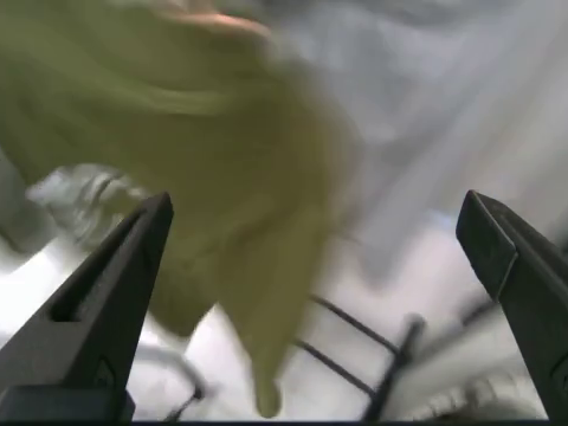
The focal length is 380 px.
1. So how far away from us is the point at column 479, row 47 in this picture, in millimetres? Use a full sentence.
From where the picture was taken, the point at column 479, row 47 is about 470 mm away.
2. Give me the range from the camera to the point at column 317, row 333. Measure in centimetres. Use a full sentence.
The point at column 317, row 333 has a depth from the camera of 110.9 cm.
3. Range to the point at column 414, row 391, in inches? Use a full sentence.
Looking through the camera, the point at column 414, row 391 is about 40.9 in away.
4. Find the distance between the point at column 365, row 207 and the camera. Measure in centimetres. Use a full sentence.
Measured from the camera, the point at column 365, row 207 is 72.4 cm away.
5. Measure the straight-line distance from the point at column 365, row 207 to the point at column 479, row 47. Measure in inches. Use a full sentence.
Measured in 3D, the distance from the point at column 365, row 207 to the point at column 479, row 47 is 13.1 in.
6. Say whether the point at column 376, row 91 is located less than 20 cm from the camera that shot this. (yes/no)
No
